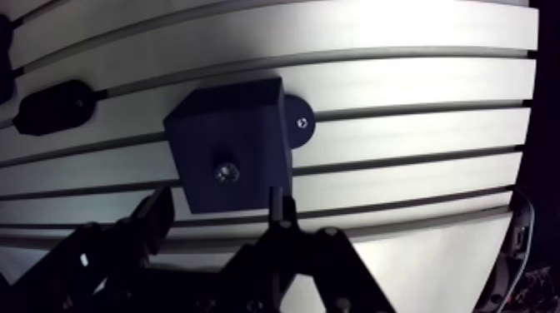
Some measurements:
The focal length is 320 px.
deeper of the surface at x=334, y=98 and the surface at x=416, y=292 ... the surface at x=416, y=292
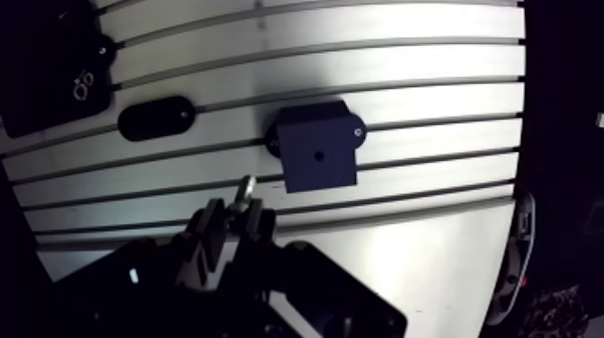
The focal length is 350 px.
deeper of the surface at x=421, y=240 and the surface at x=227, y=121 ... the surface at x=421, y=240
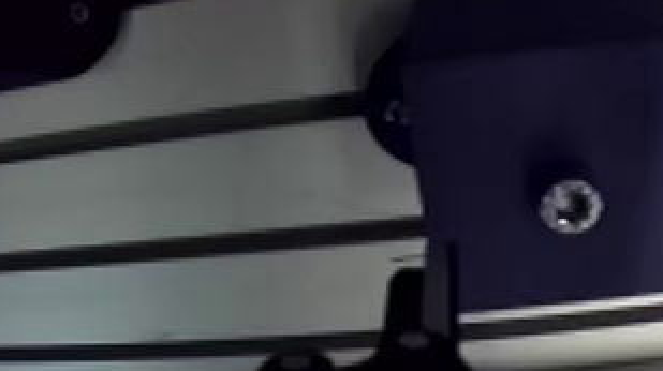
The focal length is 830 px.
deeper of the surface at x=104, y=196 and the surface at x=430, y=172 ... the surface at x=104, y=196
